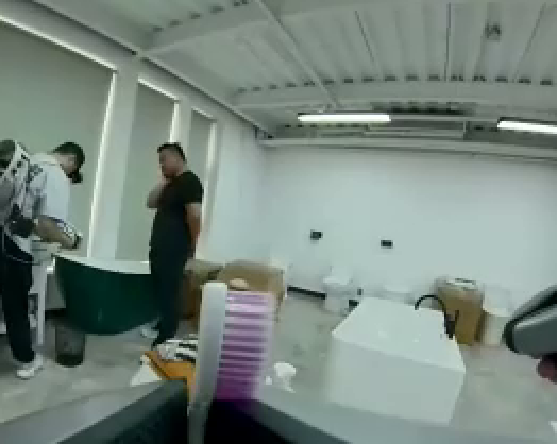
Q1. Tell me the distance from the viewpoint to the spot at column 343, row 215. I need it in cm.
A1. 521.6

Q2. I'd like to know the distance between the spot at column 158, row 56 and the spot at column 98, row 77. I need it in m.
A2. 0.643

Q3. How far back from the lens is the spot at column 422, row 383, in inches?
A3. 60.8

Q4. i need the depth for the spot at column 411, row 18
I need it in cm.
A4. 233.8

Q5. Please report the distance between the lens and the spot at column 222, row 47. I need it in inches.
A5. 119.3

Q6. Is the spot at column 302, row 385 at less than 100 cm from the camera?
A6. No

